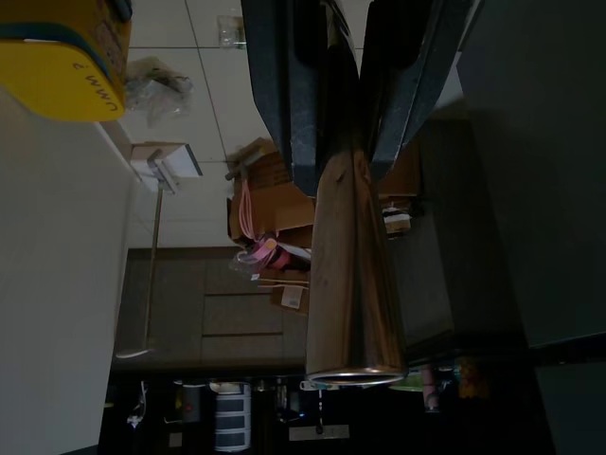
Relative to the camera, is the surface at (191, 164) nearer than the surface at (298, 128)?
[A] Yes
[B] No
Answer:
B
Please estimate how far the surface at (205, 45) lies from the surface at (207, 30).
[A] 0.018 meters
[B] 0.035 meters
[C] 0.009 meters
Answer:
B
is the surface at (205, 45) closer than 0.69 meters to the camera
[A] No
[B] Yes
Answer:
A
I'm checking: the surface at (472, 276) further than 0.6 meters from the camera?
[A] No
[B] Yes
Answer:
B
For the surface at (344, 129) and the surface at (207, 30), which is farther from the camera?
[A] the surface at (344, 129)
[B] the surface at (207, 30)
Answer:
B
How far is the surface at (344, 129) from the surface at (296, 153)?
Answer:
0.011 meters.
